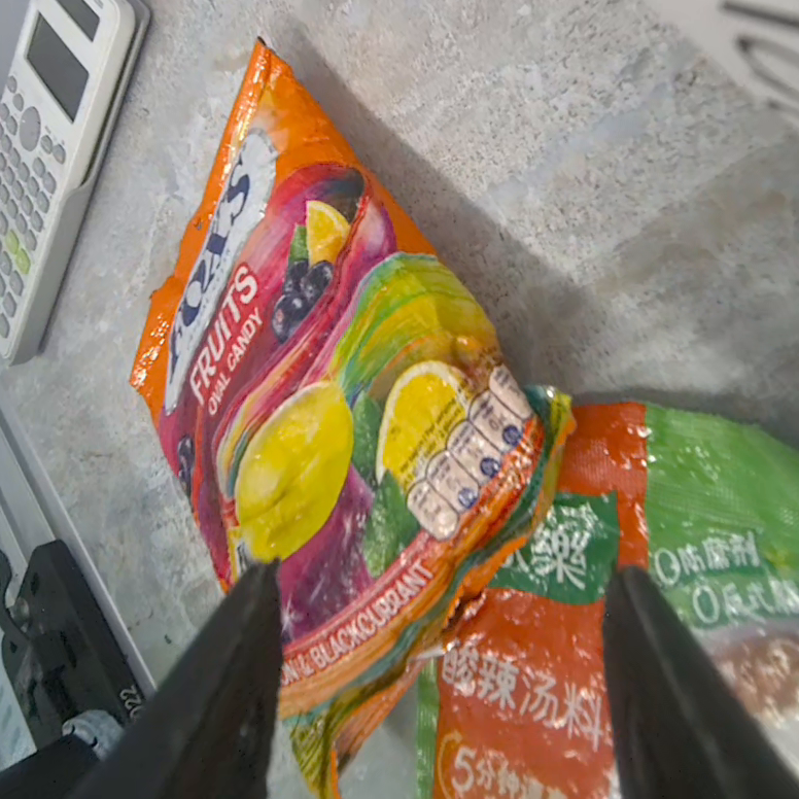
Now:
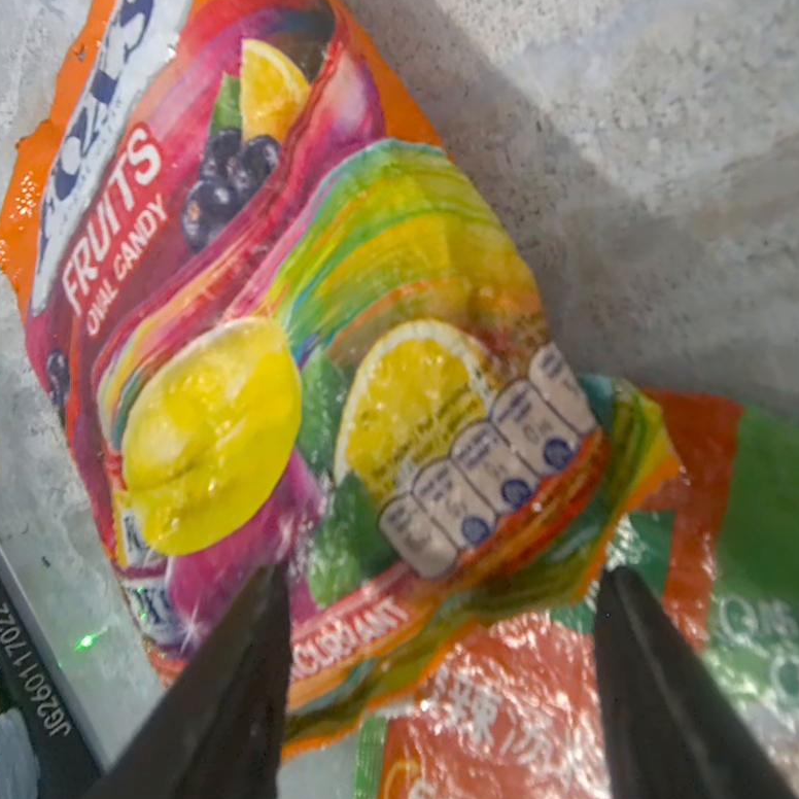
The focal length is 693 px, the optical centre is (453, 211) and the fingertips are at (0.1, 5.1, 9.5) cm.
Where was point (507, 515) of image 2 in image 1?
[485, 483]
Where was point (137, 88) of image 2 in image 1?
[240, 240]
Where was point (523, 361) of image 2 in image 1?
[485, 379]
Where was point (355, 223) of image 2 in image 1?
[380, 307]
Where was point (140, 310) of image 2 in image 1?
[245, 389]
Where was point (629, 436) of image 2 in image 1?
[556, 420]
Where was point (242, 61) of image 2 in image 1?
[307, 215]
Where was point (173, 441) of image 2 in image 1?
[270, 479]
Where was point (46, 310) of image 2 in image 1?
[177, 408]
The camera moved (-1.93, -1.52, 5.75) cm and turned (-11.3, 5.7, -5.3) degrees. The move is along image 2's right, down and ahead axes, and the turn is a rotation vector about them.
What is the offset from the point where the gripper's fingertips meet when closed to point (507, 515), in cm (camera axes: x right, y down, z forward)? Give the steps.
In image 1: (485, 483)
Lens distortion: small
Corrected for the turn = (485, 483) rotated by (11.3, -5.7, 5.3) degrees = (398, 334)
Disparity in y = 334 − 515 = -181 px
Pixels from centre = 334 − 211 = 123 px
Depth = (focal length × move down − pixels from centre × move ahead) ÷ disparity = (693 × (-1.52) − 123 × 5.75) ÷ (-181) = (-1053.36 − 707.25) ÷ (-181) = -1760.61 ÷ (-181) = 9.7 cm
Right of the camera ≈ 0.8 cm
Down from the camera ≈ 4.0 cm
Offset = (right, down, depth) − fingertips = (0.8, 4.0, 9.7) − (0.1, 5.1, 9.5) = (0.7, -1.1, 0.2) cm
Would the fingertips close on that exact spot? maybe
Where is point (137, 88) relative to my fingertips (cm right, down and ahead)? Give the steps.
In image 1: (240, 240)
Lens distortion: small
Corrected for the turn = (240, 240) rotated by (11.3, -5.7, 5.3) degrees = (163, 77)
Disparity in x = 163 − 137 = 26 px
Pixels from centre = 163 − 453 = -290 px
Depth = (focal length × move right − pixels from centre × move ahead) ÷ disparity = (693 × (-1.93) − (-290) × 5.75) ÷ 26 = (-1337.49 − (-1667.5)) ÷ 26 = 330.01 ÷ 26 = 12.7 cm
Right of the camera ≈ -5.8 cm
Down from the camera ≈ -2.1 cm
Offset = (right, down, depth) − fingertips = (-5.8, -2.1, 12.7) − (0.1, 5.1, 9.5) = (-5.9, -7.2, 3.2) cm
Would the fingertips close on that exact spot? no
